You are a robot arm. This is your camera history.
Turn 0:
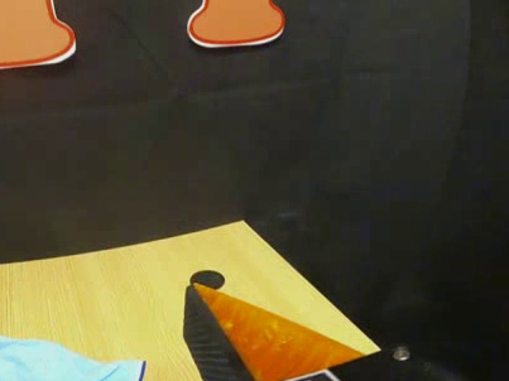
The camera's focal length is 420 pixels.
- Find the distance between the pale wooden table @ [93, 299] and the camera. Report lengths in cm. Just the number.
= 54.3
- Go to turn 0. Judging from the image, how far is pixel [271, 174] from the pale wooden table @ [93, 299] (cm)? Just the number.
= 39.1
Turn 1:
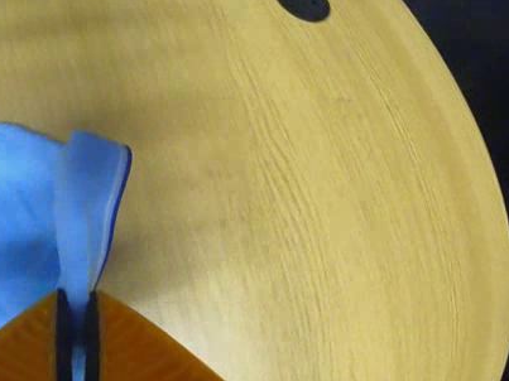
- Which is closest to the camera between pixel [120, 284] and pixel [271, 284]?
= pixel [120, 284]
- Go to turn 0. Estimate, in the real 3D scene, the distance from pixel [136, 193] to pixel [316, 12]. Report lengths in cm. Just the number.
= 44.9
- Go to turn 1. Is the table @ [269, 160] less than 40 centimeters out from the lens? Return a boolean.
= True
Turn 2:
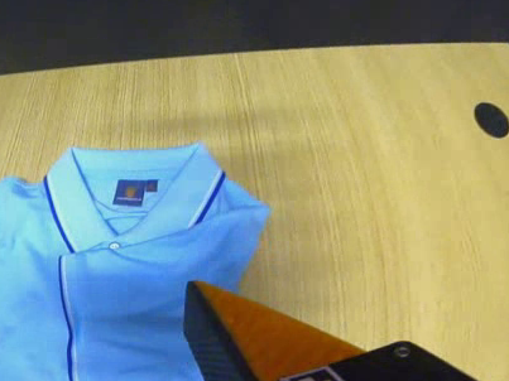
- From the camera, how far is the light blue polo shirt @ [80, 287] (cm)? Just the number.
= 31.7
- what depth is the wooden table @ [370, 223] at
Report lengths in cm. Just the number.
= 38.0
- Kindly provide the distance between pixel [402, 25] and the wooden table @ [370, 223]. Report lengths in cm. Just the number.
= 30.4
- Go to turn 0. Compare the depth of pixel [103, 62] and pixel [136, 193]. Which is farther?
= pixel [136, 193]
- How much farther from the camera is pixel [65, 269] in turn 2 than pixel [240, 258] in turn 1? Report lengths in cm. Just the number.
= 8.2
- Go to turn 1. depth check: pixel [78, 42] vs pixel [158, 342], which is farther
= pixel [78, 42]
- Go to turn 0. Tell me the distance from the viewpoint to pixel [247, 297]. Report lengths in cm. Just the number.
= 58.0
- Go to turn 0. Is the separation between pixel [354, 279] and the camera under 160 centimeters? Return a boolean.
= True
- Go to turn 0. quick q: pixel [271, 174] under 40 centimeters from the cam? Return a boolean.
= False
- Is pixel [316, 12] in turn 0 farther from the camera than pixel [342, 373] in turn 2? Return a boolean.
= True
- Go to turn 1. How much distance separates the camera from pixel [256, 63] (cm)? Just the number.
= 29.0
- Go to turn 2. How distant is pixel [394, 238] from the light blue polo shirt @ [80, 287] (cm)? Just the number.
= 28.7
